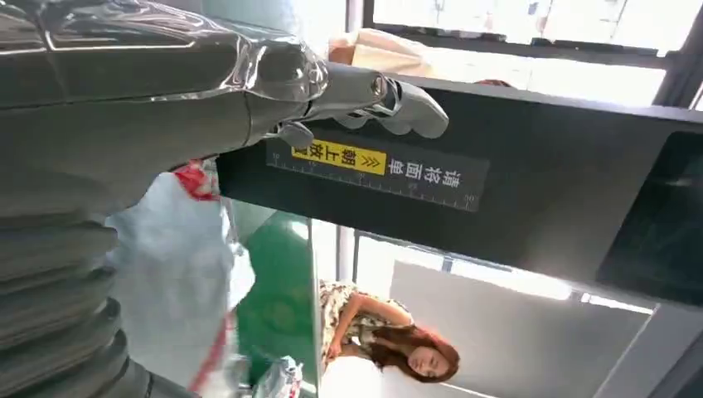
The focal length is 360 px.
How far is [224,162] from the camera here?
0.36m
